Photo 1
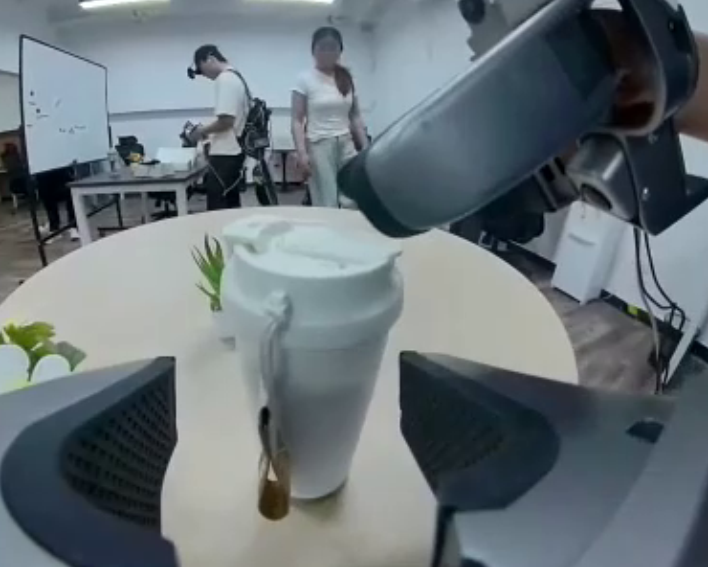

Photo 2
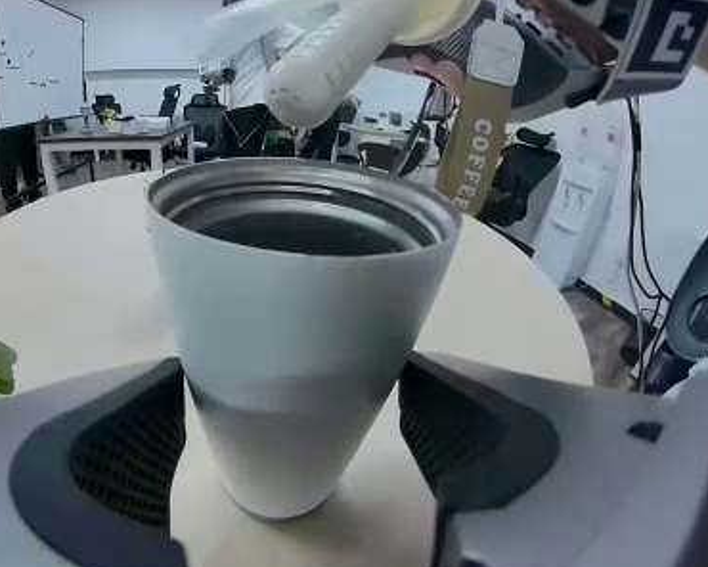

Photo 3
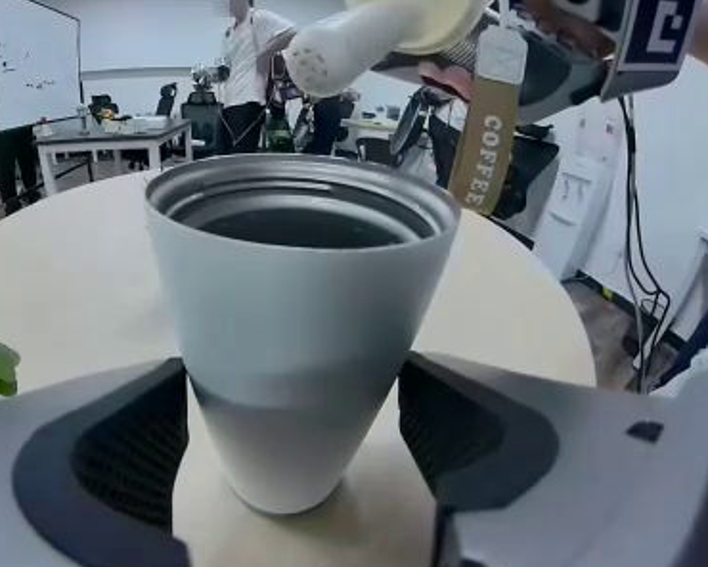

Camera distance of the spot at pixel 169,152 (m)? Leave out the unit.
2.344
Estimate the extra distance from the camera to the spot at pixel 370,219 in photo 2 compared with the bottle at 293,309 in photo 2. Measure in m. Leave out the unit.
0.046
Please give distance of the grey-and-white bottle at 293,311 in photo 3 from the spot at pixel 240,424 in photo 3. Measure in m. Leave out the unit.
0.047
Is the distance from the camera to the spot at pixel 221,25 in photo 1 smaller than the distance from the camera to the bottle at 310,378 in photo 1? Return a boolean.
False
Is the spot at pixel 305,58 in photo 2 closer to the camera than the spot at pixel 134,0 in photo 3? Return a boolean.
True
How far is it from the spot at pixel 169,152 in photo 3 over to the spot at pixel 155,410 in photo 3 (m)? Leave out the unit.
3.219
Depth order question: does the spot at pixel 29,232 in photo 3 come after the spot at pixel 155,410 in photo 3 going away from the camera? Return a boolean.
True
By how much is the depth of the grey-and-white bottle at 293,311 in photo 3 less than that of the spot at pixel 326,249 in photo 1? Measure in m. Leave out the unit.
0.067
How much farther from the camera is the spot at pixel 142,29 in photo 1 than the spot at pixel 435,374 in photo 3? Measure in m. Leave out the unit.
2.400
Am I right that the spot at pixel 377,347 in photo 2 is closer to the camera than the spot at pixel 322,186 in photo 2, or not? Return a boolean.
True
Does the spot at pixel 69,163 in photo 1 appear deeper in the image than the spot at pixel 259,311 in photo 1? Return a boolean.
True
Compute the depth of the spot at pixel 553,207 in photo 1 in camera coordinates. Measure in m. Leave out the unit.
0.097
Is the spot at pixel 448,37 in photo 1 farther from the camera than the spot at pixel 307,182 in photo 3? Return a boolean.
True
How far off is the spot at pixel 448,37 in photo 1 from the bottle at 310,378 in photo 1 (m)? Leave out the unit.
4.217
